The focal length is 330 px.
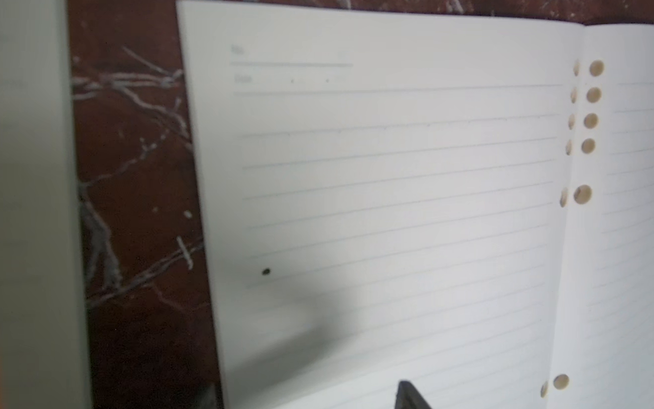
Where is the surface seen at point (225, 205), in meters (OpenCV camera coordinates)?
(-0.029, 0.000, 0.092)

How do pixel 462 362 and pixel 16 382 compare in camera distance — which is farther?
pixel 462 362

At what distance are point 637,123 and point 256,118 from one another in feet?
0.583

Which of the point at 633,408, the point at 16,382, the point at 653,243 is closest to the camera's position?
the point at 16,382

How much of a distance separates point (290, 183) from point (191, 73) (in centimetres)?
3.8

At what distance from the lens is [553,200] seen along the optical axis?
148mm

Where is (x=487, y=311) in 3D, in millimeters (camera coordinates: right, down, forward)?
(65, 41, 142)

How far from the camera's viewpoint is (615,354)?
0.623 ft

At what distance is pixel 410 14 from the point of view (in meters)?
0.107

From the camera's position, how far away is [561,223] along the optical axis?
6.00 inches

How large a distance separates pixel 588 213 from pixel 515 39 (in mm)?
83

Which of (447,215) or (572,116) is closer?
(447,215)

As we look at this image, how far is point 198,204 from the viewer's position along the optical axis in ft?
0.291

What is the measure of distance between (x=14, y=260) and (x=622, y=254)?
241 millimetres

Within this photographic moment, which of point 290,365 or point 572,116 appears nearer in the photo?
point 290,365

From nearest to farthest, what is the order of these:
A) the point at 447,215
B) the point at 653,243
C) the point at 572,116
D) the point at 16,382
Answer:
the point at 16,382, the point at 447,215, the point at 572,116, the point at 653,243

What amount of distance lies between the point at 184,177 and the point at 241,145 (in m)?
0.017

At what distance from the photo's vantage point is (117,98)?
3.03 inches

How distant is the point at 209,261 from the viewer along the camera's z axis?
92 millimetres

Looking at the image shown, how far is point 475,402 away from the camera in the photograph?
5.85 inches

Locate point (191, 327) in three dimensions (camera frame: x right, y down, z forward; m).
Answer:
(-0.039, 0.033, 0.093)

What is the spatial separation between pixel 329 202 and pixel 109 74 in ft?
0.217

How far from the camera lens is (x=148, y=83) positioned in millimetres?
79
